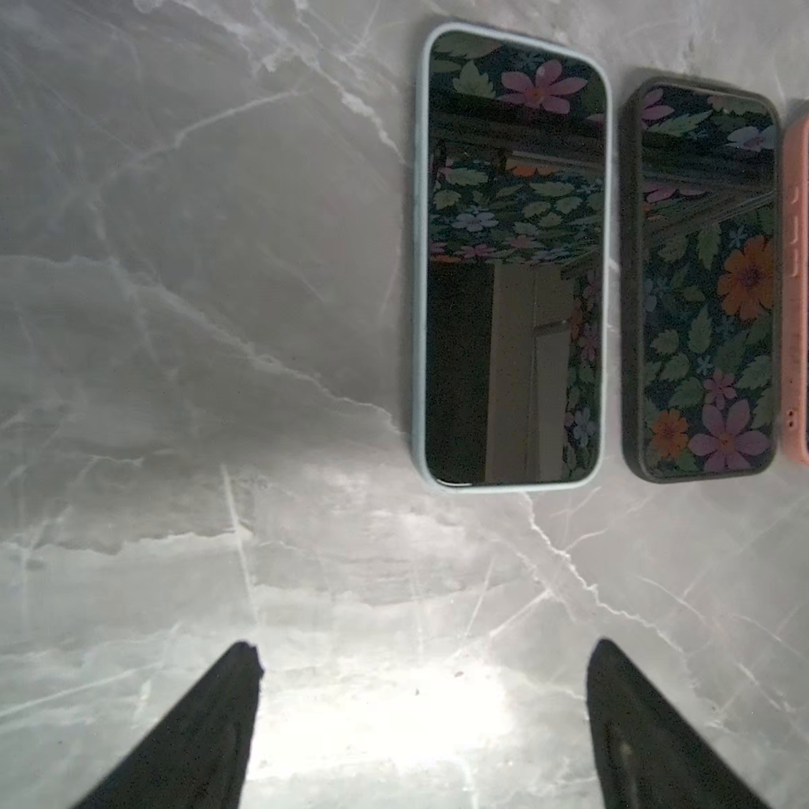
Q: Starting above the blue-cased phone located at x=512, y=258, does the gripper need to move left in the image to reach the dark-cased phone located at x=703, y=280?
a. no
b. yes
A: a.
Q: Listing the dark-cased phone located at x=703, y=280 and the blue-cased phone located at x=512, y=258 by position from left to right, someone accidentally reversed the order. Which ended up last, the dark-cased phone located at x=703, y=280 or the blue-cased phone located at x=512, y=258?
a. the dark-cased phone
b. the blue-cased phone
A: b.
